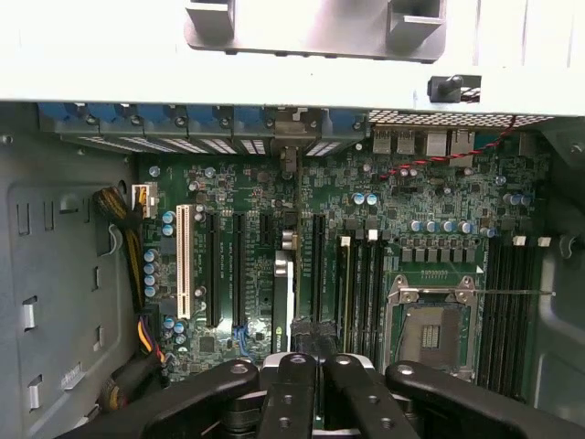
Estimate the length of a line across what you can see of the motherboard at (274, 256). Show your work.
Actual span ≈ 27.7 cm
Endpoints: (144, 256), (496, 256)
Apparent span = 496 − 144 = 352 px
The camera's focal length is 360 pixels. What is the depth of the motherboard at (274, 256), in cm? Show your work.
Distance from the camera = focal length × actual span / apparent span = 360 × 27.7 / 352 = 28.3 cm
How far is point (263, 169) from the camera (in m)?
0.276
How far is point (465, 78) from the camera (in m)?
0.129
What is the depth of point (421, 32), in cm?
26.9
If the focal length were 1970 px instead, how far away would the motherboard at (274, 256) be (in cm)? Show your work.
Distance from the camera = focal length × actual span / apparent span = 1970 × 27.7 / 352 = 155.0 cm
